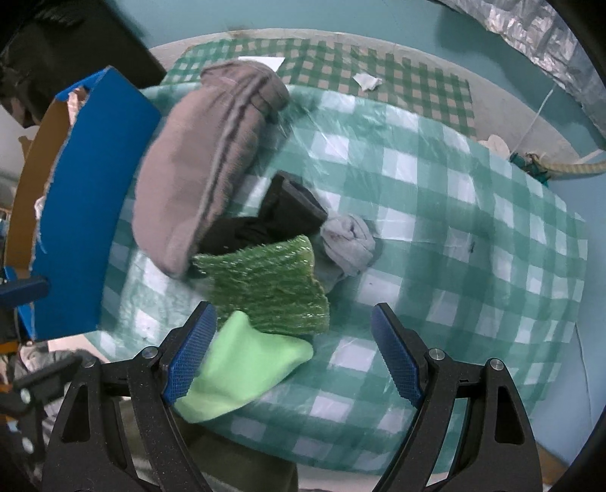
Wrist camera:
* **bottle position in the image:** not in view
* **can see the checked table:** true
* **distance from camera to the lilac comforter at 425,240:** no lilac comforter in this image
